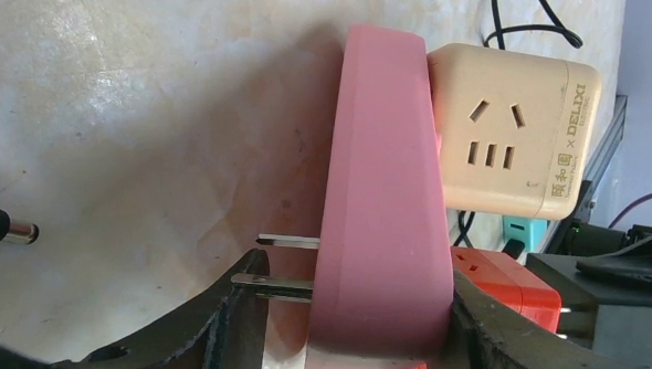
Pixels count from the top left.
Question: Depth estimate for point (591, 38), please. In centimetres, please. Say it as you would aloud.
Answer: fifty-two centimetres

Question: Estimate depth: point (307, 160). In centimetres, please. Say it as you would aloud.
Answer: twenty centimetres

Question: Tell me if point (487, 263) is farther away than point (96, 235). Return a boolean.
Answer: true

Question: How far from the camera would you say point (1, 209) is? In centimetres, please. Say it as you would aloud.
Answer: twelve centimetres

